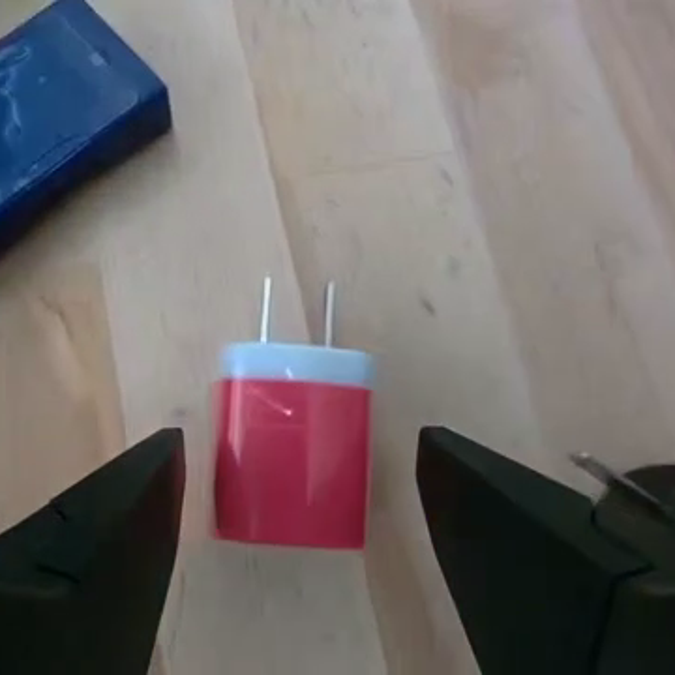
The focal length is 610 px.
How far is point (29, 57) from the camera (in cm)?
13.0
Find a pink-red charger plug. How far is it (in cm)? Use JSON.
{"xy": [293, 450], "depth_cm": 10.0}
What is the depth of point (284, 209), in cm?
14.2
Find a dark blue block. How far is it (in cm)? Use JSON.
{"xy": [12, 132], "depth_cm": 12.6}
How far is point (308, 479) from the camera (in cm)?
10.0
